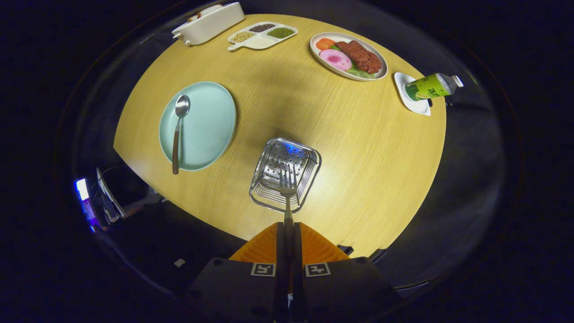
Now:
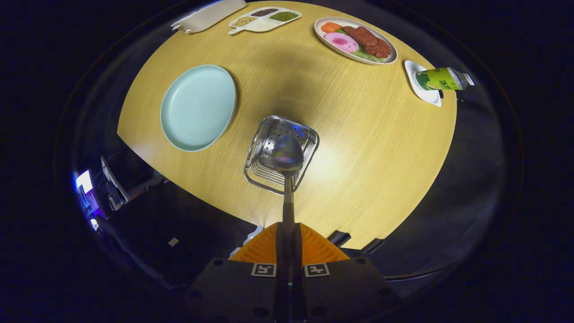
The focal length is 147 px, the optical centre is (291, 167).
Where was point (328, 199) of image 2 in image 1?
[330, 216]
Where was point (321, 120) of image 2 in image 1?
[319, 139]
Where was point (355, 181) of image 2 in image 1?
[354, 196]
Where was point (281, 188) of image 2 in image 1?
[283, 207]
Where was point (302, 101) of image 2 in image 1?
[300, 121]
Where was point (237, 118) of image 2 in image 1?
[237, 137]
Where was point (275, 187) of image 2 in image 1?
[277, 206]
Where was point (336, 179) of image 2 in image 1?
[336, 195]
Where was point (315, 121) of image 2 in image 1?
[314, 141]
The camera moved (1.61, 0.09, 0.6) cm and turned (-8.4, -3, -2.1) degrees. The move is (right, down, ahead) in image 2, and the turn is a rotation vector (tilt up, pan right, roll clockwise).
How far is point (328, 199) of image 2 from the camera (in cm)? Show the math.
In image 1: (330, 216)
Lens distortion: too large to triangulate
Depth by eye ≈ 30.3 cm
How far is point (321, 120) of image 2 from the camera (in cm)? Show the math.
In image 1: (319, 139)
Lens distortion: too large to triangulate
Depth by eye ≈ 25.5 cm
